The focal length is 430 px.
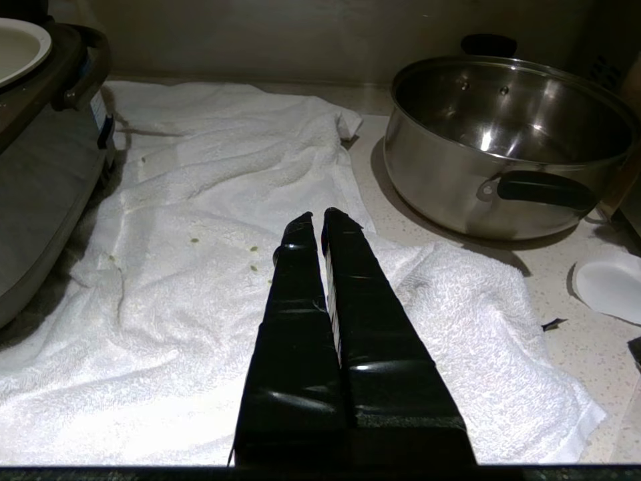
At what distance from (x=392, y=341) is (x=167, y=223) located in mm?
408

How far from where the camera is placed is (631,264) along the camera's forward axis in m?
0.47

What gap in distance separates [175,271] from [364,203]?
23.1 cm

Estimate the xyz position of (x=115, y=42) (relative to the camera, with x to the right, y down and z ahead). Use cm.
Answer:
(-31.3, -30.1, 63.9)

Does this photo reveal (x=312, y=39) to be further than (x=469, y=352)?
Yes

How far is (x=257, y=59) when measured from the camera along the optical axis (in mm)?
661

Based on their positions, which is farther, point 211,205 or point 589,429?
point 211,205

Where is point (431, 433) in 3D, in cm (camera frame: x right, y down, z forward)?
(1.6, 2.8, 6.5)

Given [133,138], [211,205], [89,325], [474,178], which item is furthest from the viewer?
[133,138]

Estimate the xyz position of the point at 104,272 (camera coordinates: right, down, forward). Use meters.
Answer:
(-0.203, 0.030, 0.391)

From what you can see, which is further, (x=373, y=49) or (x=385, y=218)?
(x=373, y=49)

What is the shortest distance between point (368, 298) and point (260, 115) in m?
0.55

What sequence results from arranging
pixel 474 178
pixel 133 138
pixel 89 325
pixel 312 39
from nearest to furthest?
1. pixel 89 325
2. pixel 474 178
3. pixel 133 138
4. pixel 312 39

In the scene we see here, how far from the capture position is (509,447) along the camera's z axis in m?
0.28

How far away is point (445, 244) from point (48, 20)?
1.546 feet

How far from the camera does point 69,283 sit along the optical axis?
384 mm

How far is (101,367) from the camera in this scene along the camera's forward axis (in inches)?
12.94

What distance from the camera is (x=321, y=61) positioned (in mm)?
662

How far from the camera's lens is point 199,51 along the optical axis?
25.72 inches

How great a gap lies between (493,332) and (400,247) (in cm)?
11.4

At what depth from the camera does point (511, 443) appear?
285 mm

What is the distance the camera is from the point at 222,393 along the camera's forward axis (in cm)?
32.4

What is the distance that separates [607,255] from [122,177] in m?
0.54
